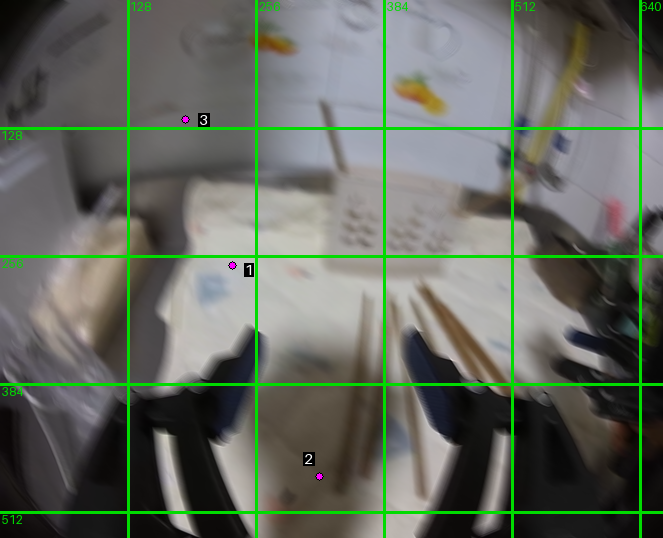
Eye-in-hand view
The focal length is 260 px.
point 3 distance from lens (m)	0.295
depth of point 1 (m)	0.331
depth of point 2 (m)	0.154
